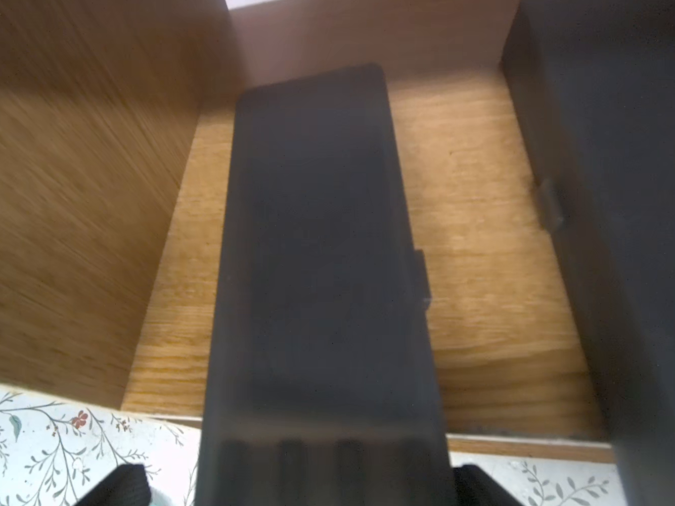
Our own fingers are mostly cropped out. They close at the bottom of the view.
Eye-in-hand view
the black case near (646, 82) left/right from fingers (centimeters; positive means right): 12
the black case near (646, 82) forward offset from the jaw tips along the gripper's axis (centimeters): 7
